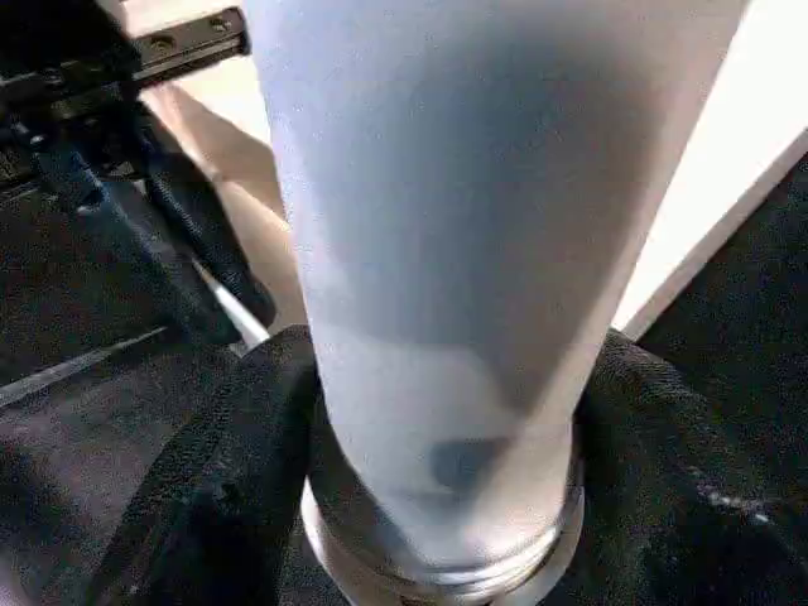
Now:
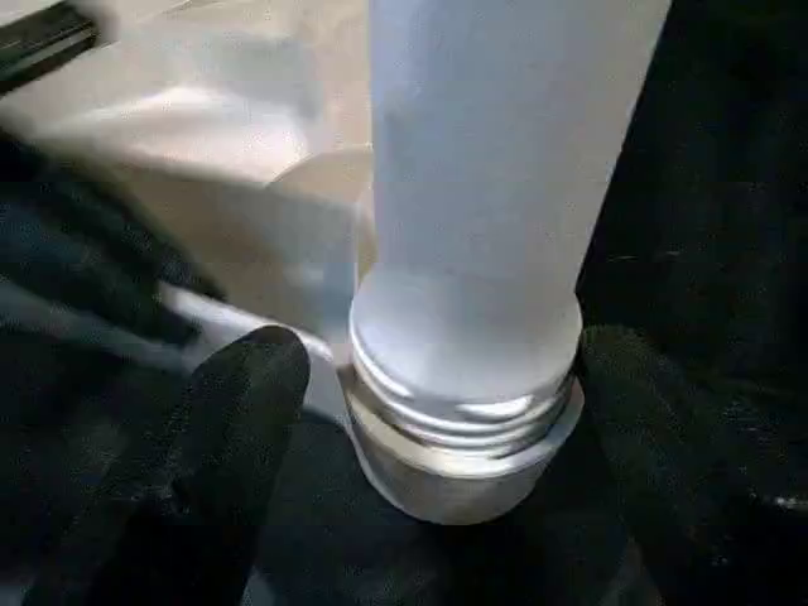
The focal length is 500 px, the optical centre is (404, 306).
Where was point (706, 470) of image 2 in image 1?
on the gripper
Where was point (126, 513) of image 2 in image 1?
on the gripper
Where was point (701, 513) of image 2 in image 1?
on the gripper
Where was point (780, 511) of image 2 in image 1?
on the gripper
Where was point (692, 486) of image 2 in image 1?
on the gripper
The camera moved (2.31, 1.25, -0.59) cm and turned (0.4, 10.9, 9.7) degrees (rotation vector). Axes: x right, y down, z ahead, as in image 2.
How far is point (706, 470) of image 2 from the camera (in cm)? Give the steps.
In image 1: it moves with the camera, so can't triangulate
Depth ≈ 6.0 cm
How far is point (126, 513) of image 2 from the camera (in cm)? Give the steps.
In image 1: it moves with the camera, so can't triangulate
Depth ≈ 5.5 cm
